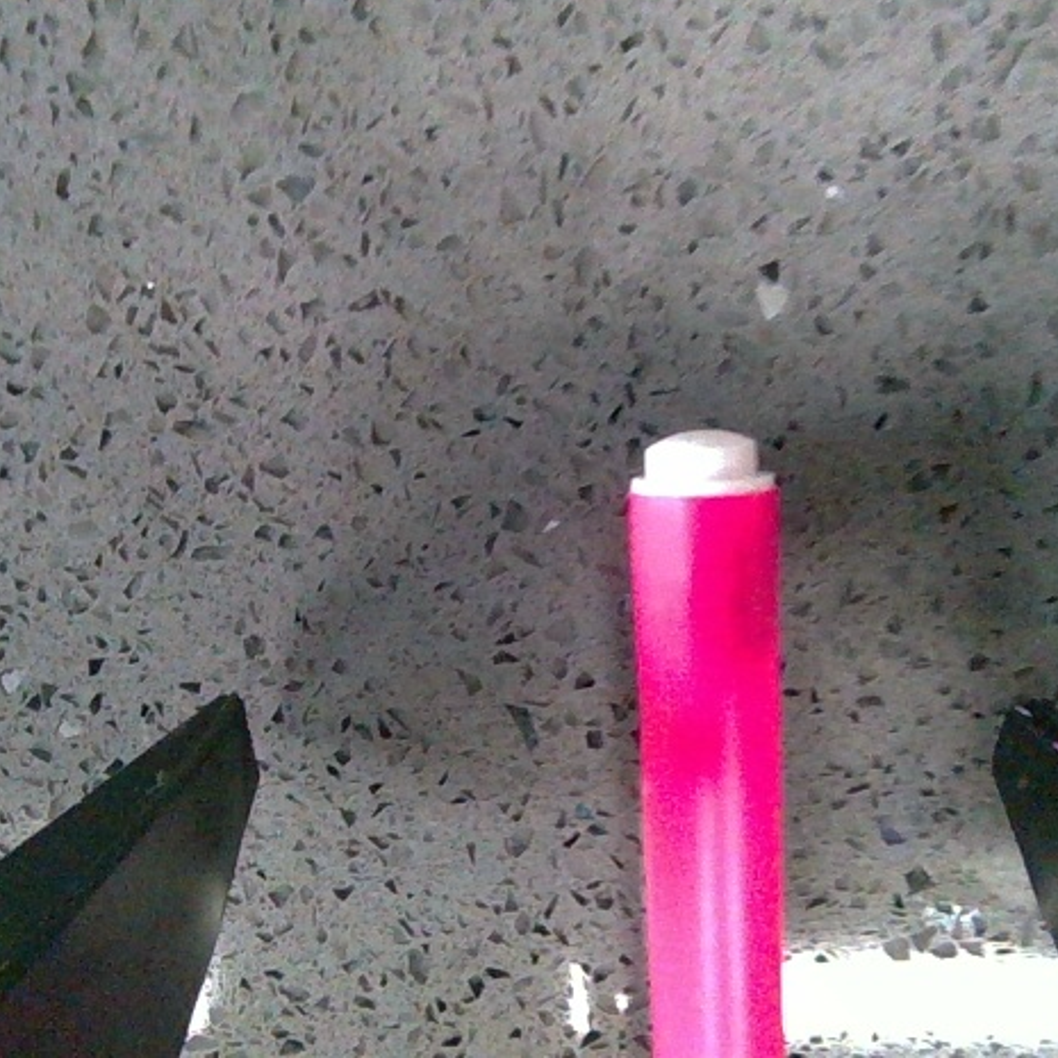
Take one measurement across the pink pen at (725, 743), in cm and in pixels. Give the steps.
True span ~ 1.5 cm
Endpoints: (641, 745), (782, 743)
Span in pixels = sqrt((782 - 641)**2 + (745 - 743)**2) = 141 px
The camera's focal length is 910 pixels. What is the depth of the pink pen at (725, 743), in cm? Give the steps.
Distance from the camera = focal length * true span / span in pixels = 910 * 1.5 / 141 = 9.7 cm
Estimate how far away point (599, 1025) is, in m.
0.109
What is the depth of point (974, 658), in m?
0.102
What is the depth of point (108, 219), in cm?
10.2
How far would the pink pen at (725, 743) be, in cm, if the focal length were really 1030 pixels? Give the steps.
Distance from the camera = focal length * true span / span in pixels = 1030 * 1.5 / 141 = 11.0 cm
